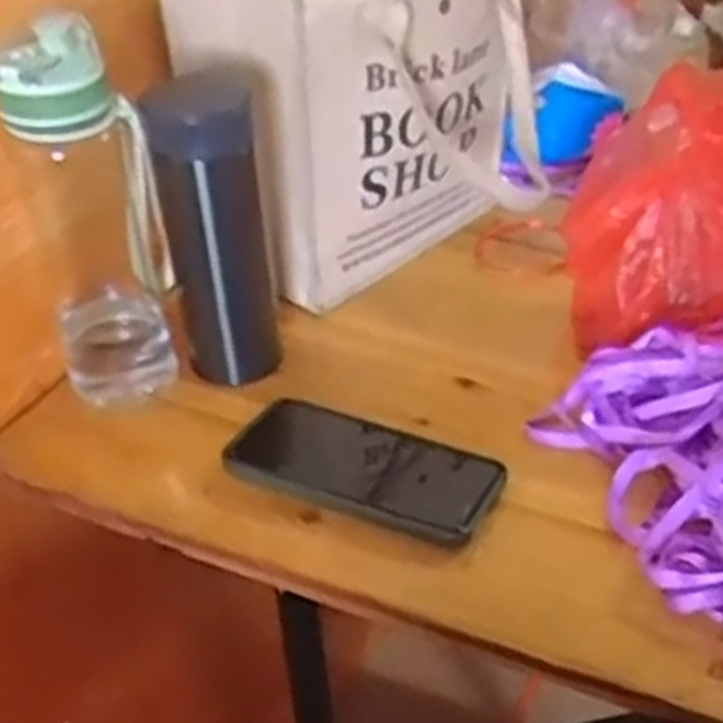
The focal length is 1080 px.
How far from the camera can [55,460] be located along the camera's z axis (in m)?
0.701

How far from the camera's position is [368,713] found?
1464 millimetres

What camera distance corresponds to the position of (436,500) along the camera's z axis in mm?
974

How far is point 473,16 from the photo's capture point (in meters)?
0.792

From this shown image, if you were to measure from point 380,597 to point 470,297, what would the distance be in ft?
1.031

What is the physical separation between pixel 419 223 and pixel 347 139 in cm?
13.1

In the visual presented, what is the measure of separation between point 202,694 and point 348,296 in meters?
0.554

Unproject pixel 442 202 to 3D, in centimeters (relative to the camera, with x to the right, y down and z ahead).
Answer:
(6.8, -13.1, 90.9)

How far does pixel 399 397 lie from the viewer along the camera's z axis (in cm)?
74.1

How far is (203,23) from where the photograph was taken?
2.513 feet

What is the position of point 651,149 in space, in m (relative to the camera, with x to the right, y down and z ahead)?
(0.210, -0.153, 0.780)

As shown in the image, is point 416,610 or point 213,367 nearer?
point 416,610

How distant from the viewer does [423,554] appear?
0.620m

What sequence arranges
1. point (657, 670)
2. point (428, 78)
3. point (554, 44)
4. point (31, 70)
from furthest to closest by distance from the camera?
point (554, 44)
point (428, 78)
point (31, 70)
point (657, 670)

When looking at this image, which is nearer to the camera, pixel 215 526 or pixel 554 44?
pixel 215 526

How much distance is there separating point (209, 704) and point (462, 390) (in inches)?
24.02

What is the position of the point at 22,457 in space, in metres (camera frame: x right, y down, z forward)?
(-0.211, 0.062, 0.708)

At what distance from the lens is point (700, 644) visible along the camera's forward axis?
552mm

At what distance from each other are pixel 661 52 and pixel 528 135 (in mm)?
373

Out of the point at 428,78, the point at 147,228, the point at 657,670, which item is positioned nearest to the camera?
the point at 657,670

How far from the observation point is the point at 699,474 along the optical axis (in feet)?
1.989

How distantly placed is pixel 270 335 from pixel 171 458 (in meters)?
0.128
